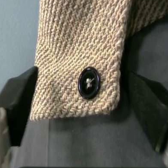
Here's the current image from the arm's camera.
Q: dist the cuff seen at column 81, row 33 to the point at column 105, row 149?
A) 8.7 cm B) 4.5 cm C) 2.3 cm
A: A) 8.7 cm
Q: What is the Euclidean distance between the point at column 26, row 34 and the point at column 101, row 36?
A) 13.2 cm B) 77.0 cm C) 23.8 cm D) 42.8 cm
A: D) 42.8 cm
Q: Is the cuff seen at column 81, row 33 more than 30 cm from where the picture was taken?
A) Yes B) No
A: B) No
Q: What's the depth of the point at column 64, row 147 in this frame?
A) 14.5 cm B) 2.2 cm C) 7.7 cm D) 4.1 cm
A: A) 14.5 cm
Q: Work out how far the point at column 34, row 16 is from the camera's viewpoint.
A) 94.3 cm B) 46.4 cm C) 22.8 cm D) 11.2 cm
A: B) 46.4 cm
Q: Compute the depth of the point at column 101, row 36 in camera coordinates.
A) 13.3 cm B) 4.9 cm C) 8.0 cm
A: A) 13.3 cm
